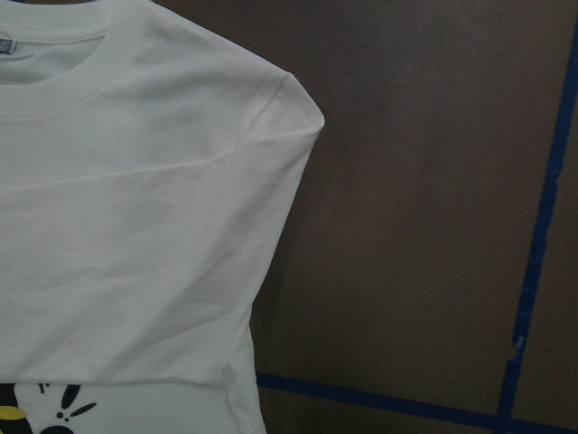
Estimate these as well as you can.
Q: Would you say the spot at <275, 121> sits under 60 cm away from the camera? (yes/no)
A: Yes.
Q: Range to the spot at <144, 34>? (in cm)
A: 29.9 cm.
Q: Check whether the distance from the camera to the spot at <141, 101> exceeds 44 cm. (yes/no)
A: No.
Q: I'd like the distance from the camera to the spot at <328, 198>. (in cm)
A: 29.6 cm.
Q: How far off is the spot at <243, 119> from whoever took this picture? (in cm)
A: 29.4 cm.
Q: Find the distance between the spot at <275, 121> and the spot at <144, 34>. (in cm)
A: 11.5 cm.
